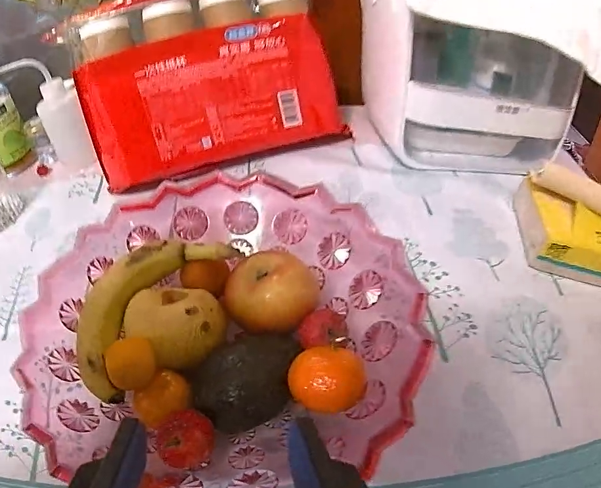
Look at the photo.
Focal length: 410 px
For this image, determine the depth of the spot at 303,23. Answer in inches. A rough figure will do.
Answer:
16
Where along the depth axis is the spot at 498,209, counting from the camera? Answer in inches. A rough figure will do.
Answer:
17
Please tell me the depth of the spot at 370,265 as seen from the camera. Answer in inches. A rough figure will do.
Answer:
11
For the spot at 77,175 and the spot at 276,276, which is farther from the camera?
Answer:
spot at 77,175
Would you say the spot at 427,392 or the spot at 10,88 is farther from the camera?
Answer:
spot at 10,88
What's the straight distance from the spot at 10,88 over to the spot at 77,175? Answer in inches. A rough figure will do.
Answer:
7
Straight-line distance, the spot at 370,265 to the spot at 276,276? Answer in inches. A rough figure will do.
Answer:
3
The spot at 303,23 and the spot at 427,392: distance? Answer in inches. A rough figure will do.
Answer:
15
